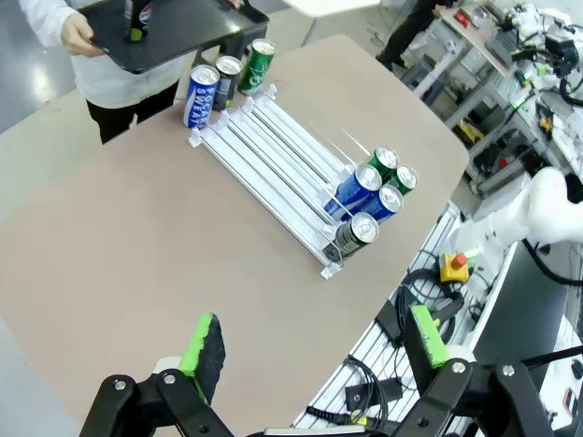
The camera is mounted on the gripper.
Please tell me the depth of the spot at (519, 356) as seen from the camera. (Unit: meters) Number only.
0.810
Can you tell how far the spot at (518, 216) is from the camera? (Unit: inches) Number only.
30.1
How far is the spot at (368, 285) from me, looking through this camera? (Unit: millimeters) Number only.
646
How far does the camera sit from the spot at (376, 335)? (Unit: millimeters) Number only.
771
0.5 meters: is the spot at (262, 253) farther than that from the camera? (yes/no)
yes
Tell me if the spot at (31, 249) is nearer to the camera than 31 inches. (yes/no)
yes
